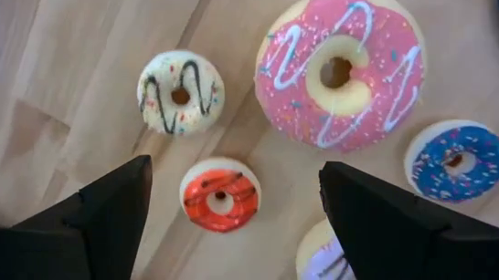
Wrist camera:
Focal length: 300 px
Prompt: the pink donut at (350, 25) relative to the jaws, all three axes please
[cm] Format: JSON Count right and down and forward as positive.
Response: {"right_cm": 5.2, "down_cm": -5.0, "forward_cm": 4.3}

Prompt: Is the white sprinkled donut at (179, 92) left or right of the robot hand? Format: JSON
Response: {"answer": "left"}

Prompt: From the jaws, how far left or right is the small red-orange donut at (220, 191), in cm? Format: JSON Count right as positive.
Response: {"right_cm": -0.5}

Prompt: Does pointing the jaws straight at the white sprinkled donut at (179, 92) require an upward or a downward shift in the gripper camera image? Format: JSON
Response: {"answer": "up"}

